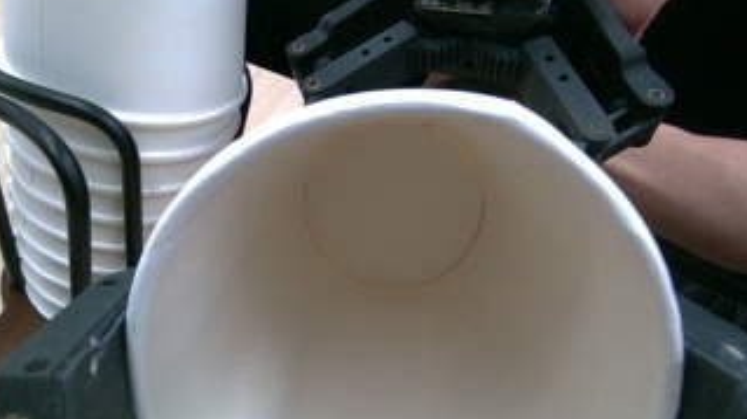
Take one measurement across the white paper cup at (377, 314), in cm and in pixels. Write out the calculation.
True span ≈ 7.4 cm
Endpoints: (127, 314), (677, 314)
Apparent span = 677 - 127 = 550 px
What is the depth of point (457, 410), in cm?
10.3
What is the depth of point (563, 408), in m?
0.084
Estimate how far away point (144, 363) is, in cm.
7.5
